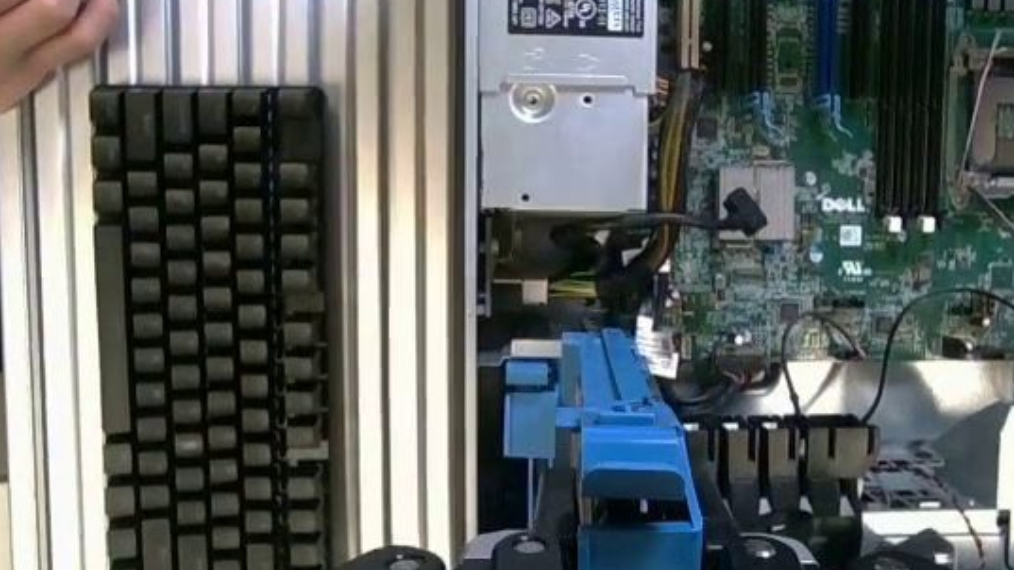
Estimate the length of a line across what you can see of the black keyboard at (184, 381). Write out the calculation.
Actual size ≈ 12.0 cm
Endpoints: (102, 383), (325, 380)
Size in pixels = sqrt((325 - 102)^2 + (383 - 380)^2) = 223 px
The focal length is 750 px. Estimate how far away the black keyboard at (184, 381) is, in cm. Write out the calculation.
Distance = focal length * actual size / size in pixels = 750 * 12.0 / 223 = 40.4 cm
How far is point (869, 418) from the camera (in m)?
0.428
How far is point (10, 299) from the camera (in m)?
0.429
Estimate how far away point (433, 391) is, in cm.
44.4
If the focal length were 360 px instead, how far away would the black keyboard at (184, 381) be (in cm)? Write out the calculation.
Distance = focal length * actual size / size in pixels = 360 * 12.0 / 223 = 19.4 cm
